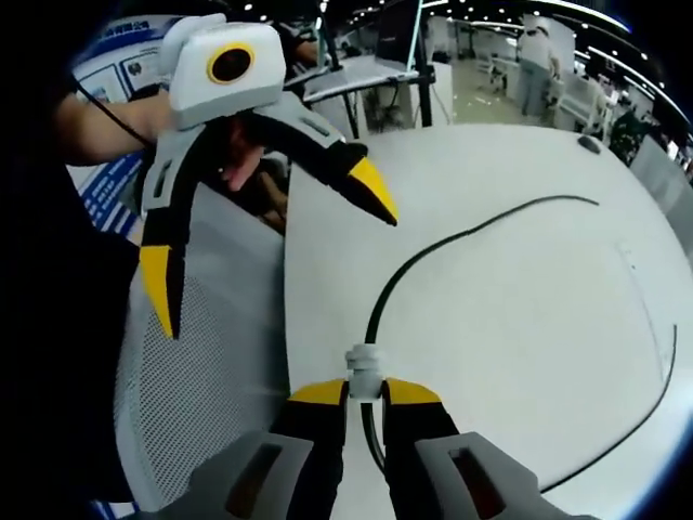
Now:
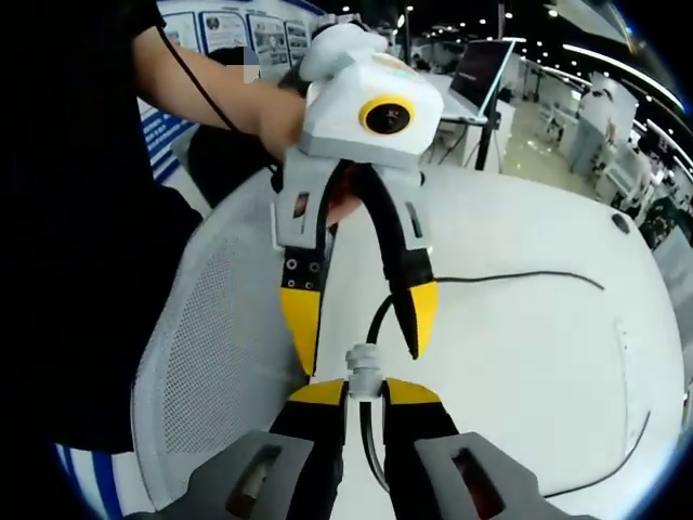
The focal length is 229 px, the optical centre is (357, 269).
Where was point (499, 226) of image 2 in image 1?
[461, 173]
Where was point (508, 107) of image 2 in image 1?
[444, 66]
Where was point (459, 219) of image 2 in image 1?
[416, 177]
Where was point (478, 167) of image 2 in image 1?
[425, 124]
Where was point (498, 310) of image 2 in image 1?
[485, 256]
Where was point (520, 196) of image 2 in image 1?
[475, 139]
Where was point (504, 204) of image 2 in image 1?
[460, 150]
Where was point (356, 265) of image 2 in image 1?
[318, 254]
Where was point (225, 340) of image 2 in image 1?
[200, 370]
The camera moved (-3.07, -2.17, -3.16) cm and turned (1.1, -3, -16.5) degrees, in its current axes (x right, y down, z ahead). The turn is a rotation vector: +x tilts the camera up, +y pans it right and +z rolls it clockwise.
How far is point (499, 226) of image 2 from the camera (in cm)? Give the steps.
Match in image 1: (461, 173)
Lens distortion: too large to triangulate
Depth by eye ≈ 38.7 cm
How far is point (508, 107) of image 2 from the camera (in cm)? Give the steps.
Match in image 1: (444, 66)
Lens distortion: too large to triangulate
Depth by eye ≈ 112.3 cm
